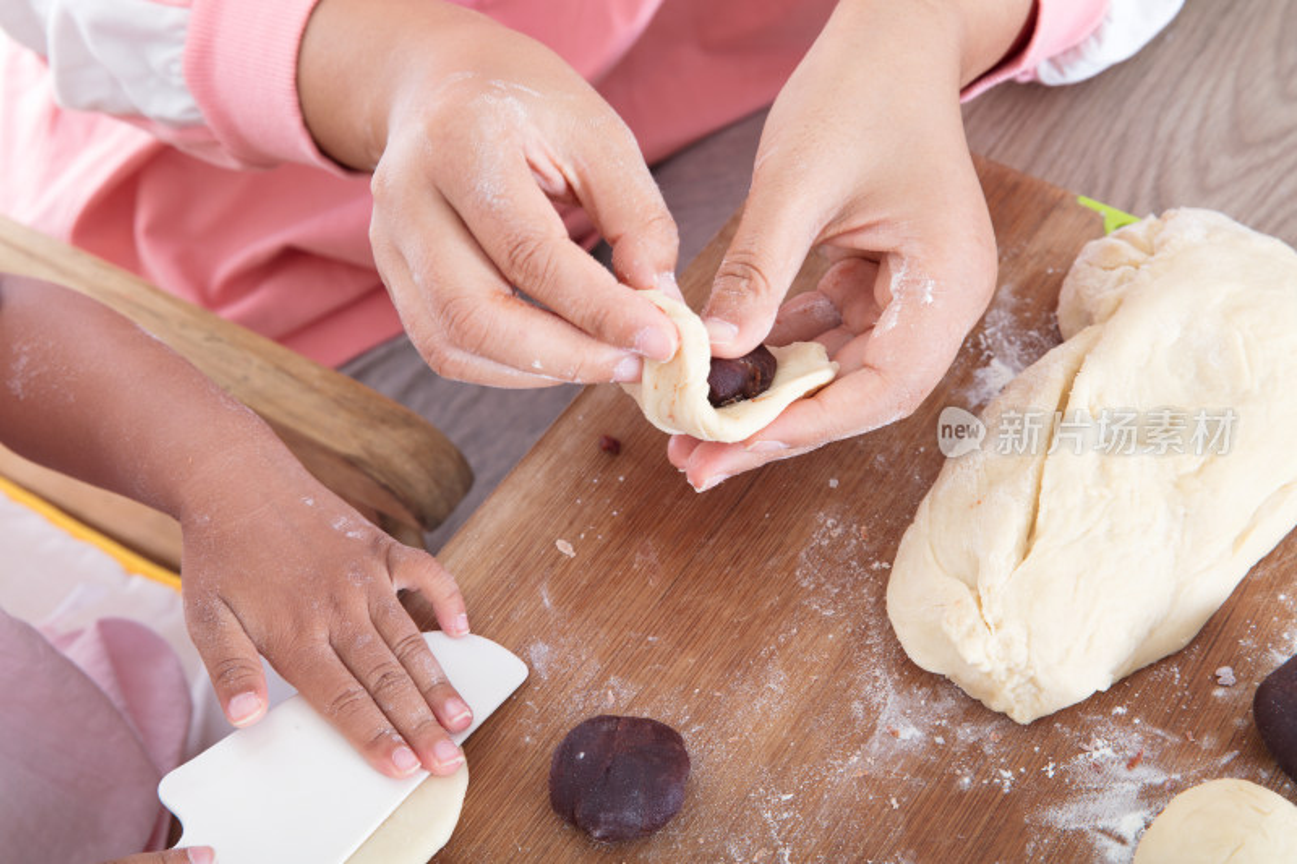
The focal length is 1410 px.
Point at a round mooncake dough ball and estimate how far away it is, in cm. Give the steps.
Location: (620, 777)
Endpoints: (550, 791), (688, 761)
Apparent span = √((688 − 550)² + (791 − 761)²) = 141 px
True span ≈ 4.6 cm
Depth = focal length × true span ÷ apparent span = 1410 × 4.6 ÷ 141 = 46.0 cm
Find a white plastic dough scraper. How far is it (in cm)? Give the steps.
Location: (313, 772)
Endpoints: (180, 840), (524, 665)
Apparent span = √((524 − 180)² + (840 − 665)²) = 386 px
True span ≈ 12.5 cm
Depth = focal length × true span ÷ apparent span = 1410 × 12.5 ÷ 386 = 45.7 cm
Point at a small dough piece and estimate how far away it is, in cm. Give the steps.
Location: (691, 388)
Endpoints: (623, 384), (829, 381)
Apparent span = √((829 − 623)² + (384 − 381)²) = 206 px
True span ≈ 6.6 cm
Depth = focal length × true span ÷ apparent span = 1410 × 6.6 ÷ 206 = 45.2 cm
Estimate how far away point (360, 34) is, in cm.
51.8
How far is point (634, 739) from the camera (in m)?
0.464
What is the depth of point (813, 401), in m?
0.471
